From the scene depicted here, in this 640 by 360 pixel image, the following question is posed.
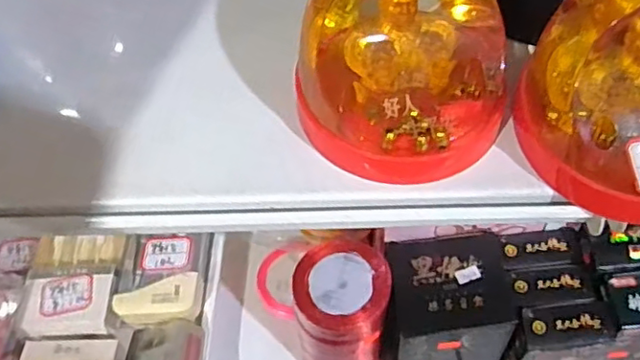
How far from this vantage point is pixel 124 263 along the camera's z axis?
2.101 feet

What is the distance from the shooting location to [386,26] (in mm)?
259

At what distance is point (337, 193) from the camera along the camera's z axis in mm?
264

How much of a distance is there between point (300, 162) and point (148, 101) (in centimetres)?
8.0

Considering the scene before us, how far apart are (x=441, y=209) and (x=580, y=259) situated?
1.133ft

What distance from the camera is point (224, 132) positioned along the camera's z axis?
28.4 centimetres

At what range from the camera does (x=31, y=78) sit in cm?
31.1

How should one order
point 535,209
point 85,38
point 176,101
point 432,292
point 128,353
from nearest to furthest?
point 535,209 < point 176,101 < point 85,38 < point 432,292 < point 128,353

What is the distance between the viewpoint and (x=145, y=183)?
0.881ft

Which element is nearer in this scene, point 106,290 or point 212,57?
point 212,57

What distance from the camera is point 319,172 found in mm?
269

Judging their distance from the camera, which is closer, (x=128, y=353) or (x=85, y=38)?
(x=85, y=38)

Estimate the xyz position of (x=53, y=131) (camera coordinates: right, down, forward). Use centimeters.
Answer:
(-11.9, -2.2, 29.2)

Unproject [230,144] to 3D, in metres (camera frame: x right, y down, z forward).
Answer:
(-0.039, -0.016, 0.280)

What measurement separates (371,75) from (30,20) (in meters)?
0.195

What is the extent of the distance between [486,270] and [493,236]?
42 millimetres

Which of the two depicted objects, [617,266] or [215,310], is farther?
[215,310]

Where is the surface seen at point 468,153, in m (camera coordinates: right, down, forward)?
(0.066, -0.012, 0.264)

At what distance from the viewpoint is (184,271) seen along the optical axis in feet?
2.060

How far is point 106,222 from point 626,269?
0.452 meters

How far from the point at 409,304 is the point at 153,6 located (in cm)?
31.5

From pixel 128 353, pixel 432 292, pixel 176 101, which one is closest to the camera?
pixel 176 101

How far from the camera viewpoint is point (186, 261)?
0.633 metres
